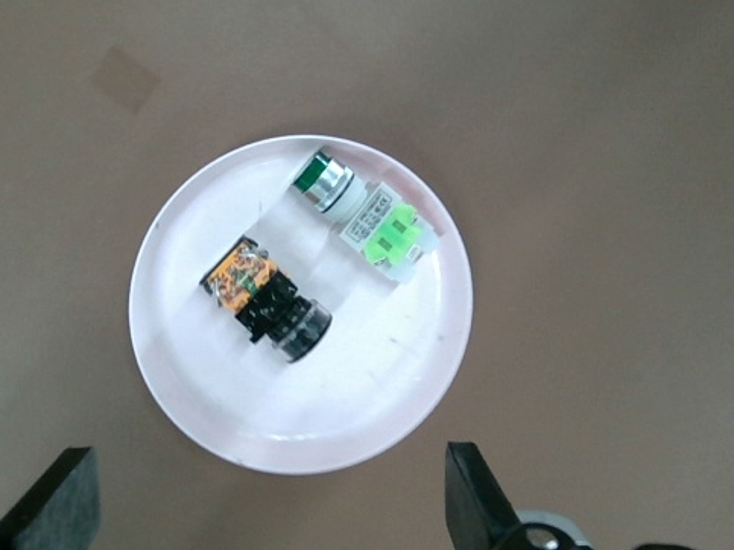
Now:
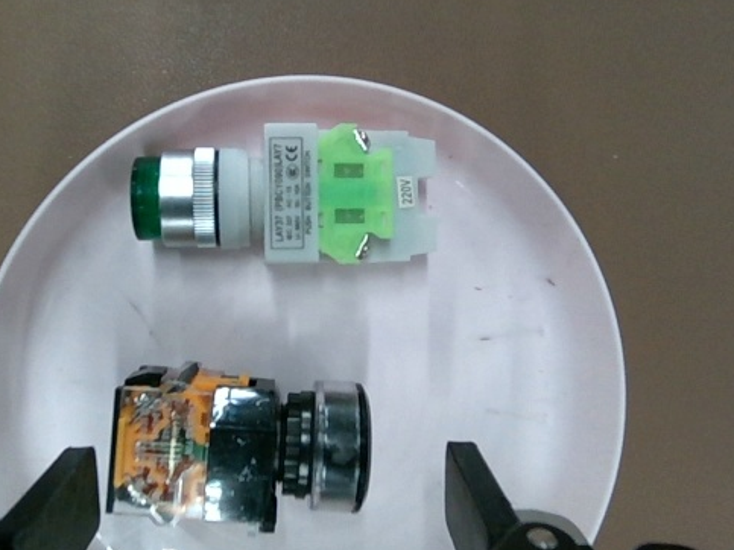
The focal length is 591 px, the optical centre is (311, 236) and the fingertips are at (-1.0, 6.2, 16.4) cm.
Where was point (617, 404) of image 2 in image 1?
[421, 413]
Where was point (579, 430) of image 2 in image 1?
[399, 411]
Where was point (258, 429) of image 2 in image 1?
[283, 298]
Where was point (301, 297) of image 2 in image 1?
[332, 259]
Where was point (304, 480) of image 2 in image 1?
[281, 334]
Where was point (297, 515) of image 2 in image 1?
[260, 347]
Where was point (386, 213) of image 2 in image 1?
[399, 254]
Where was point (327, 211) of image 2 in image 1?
[377, 235]
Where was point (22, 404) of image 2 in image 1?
[183, 209]
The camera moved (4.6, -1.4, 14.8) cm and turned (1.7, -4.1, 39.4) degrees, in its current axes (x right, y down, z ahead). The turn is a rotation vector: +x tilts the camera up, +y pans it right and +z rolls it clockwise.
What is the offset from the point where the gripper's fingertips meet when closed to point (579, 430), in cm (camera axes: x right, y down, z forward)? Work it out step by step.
In image 1: (399, 411)
Lens distortion: small
Without the rotation = (399, 411) rotated by (-1.7, 4.1, -39.4) degrees = (540, 320)
Parallax in y = 320 - 430 = -110 px
Pixels from centre = 320 - 236 = 84 px
Depth = (focal length * move down - pixels from centre * move ahead) / parallax = (591 * (-1.4) - 84 * 14.8) / (-110) = (-827.4 - 1243.2) / (-110) = -2070.6 / (-110) = 18.8 cm
Right of the camera = (x - centre x) * depth / focal length = (579 - 311) * 18.8 / 591 = 8.5 cm
Down from the camera = (y - centre y) * depth / focal length = (430 - 236) * 18.8 / 591 = 6.2 cm
From the fingertips = (right, down, depth) - fingertips = (8.5, 6.2, 18.8) - (-1.0, 6.2, 16.4) = (9.5, 0.0, 2.4) cm
Would closing now pinch that exact spot? no
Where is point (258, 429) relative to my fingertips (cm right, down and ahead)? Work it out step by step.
In image 1: (283, 298)
Lens distortion: small
Without the rotation = (283, 298) rotated by (-1.7, 4.1, -39.4) degrees = (374, 304)
Parallax in y = 304 - 429 = -125 px
Pixels from centre = 304 - 236 = 68 px
Depth = (focal length * move down - pixels from centre * move ahead) / parallax = (591 * (-1.4) - 68 * 14.8) / (-125) = (-827.4 - 1006.4) / (-125) = -1833.8 / (-125) = 14.7 cm
Right of the camera = (x - centre x) * depth / focal length = (258 - 311) * 14.7 / 591 = -1.3 cm
Down from the camera = (y - centre y) * depth / focal length = (429 - 236) * 14.7 / 591 = 4.8 cm
From the fingertips = (right, down, depth) - fingertips = (-1.3, 4.8, 14.7) - (-1.0, 6.2, 16.4) = (-0.3, -1.4, -1.7) cm
Would closing now pinch that exact spot? maybe
